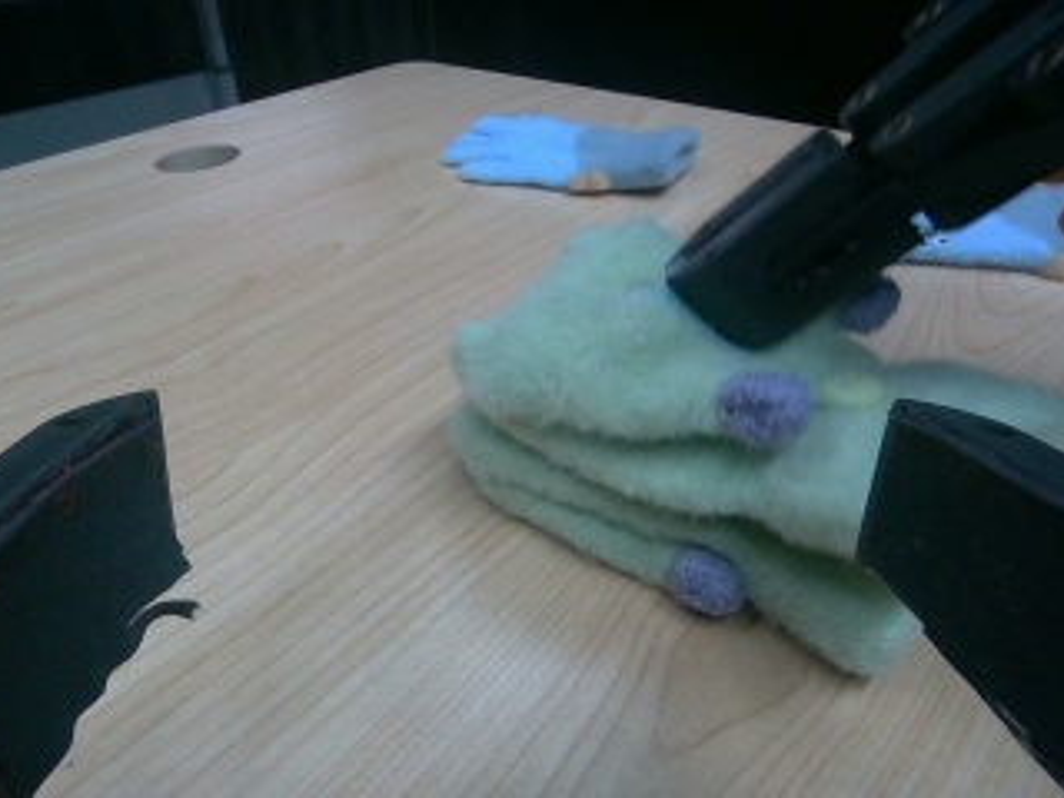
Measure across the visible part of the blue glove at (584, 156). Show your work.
Actual span ≈ 12.6 cm
Opposite edges: (450, 146), (689, 164)
Apparent span = √((689 - 450)² + (164 - 146)²) = 240 px
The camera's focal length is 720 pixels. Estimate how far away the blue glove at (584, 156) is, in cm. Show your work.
Depth = focal length × actual span / apparent span = 720 × 12.6 / 240 = 37.8 cm
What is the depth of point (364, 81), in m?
0.56
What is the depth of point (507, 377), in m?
0.16
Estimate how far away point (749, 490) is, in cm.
14.0
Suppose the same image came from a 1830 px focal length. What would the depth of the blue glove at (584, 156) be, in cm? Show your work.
Depth = focal length × actual span / apparent span = 1830 × 12.6 / 240 = 96.1 cm
